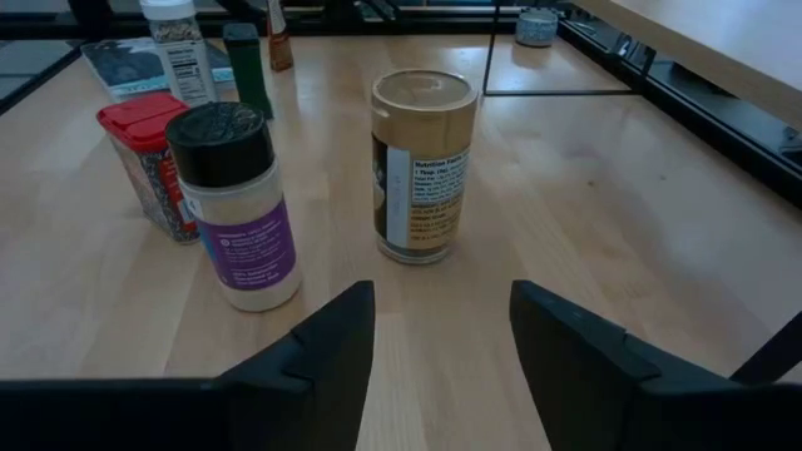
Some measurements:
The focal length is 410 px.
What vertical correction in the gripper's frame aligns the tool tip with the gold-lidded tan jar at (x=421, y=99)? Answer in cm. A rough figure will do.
Up: 4 cm.
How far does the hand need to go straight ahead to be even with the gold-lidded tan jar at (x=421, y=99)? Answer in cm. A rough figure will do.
14 cm.
